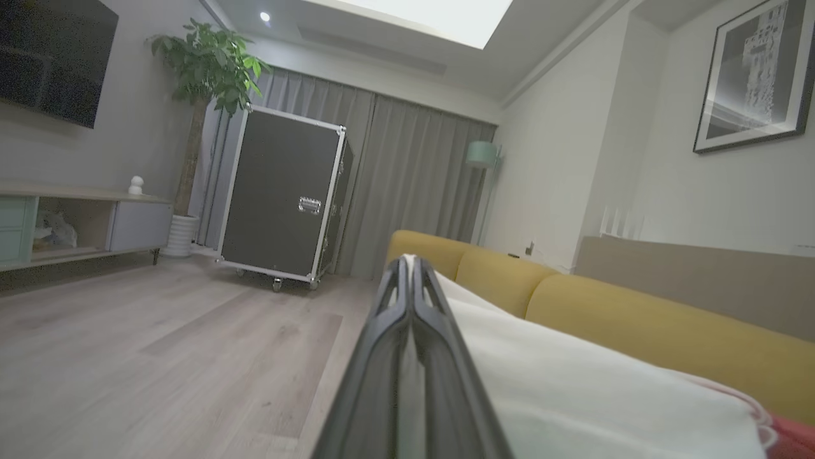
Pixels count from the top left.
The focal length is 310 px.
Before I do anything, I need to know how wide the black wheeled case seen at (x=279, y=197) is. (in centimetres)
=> My estimate is 73.2 centimetres.
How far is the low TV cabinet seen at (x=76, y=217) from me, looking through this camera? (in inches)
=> The camera is 68.8 inches from the low TV cabinet seen at (x=76, y=217).
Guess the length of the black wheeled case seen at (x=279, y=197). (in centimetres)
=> Roughly 116.9 centimetres.
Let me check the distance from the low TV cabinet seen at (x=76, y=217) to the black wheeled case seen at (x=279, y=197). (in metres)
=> They're about 1.158 metres apart.
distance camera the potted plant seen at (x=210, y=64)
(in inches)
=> 92.0 inches.
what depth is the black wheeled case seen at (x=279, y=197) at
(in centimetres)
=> It's roughly 224.4 centimetres from the lens.
